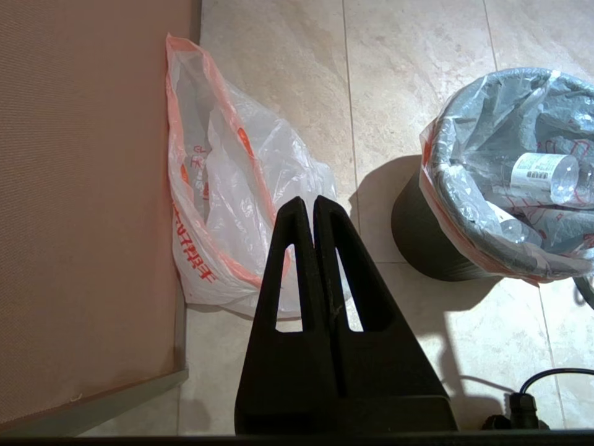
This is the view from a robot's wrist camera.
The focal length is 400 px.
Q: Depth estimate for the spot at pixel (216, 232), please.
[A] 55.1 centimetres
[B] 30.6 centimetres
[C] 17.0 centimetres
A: [A] 55.1 centimetres
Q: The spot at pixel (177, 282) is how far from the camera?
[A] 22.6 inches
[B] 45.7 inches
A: [A] 22.6 inches
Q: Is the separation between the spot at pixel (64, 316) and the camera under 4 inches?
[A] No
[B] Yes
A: [A] No
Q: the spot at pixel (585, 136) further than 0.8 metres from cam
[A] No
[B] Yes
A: [A] No
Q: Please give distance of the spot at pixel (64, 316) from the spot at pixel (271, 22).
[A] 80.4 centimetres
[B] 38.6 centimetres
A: [A] 80.4 centimetres
